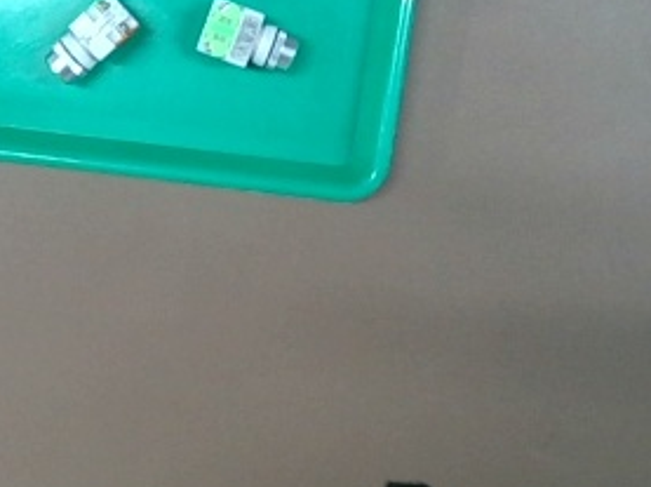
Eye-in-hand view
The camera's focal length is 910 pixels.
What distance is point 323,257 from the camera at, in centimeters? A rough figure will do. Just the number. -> 65
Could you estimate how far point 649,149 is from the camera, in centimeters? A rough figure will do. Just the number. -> 67
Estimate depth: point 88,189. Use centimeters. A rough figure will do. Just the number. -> 62
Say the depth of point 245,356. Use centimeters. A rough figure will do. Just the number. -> 66
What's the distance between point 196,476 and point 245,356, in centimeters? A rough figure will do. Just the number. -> 10
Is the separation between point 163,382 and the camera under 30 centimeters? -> No.
